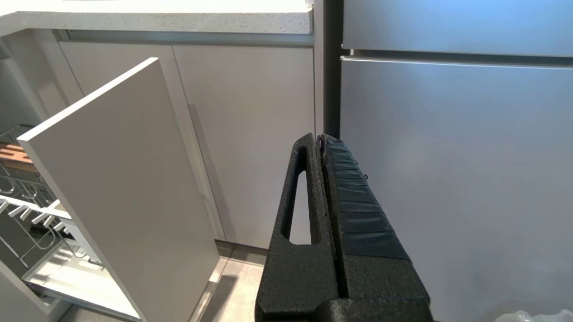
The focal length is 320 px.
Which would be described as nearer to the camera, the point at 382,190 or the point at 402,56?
the point at 402,56

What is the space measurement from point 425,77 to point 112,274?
62.8 cm

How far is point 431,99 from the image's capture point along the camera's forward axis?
477 mm

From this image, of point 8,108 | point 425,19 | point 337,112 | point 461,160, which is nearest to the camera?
point 425,19

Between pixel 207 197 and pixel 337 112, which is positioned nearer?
pixel 337 112

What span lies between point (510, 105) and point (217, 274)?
909 millimetres

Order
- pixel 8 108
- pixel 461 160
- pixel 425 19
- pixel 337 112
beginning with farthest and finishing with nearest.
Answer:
pixel 8 108, pixel 337 112, pixel 461 160, pixel 425 19

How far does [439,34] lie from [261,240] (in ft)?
2.453

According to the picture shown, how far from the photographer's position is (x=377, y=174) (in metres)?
0.596

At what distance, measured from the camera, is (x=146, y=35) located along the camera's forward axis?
2.166 feet

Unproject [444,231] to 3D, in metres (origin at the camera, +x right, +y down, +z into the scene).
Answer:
(0.317, 0.142, 0.630)

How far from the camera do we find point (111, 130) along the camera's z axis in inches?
20.86

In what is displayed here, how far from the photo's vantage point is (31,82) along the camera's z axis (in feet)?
2.458

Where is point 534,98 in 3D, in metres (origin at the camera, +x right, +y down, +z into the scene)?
(0.342, -0.086, 0.427)

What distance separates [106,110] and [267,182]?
40.9 centimetres

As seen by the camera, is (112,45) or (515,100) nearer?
(515,100)

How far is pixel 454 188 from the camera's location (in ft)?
1.837

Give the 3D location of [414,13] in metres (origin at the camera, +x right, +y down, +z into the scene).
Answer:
(0.172, -0.199, 0.420)

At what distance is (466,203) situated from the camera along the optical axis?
57.2 cm

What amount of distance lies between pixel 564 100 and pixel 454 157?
0.162 m

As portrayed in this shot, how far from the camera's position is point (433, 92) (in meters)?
0.469

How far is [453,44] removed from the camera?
425mm

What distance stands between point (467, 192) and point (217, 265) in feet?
2.596
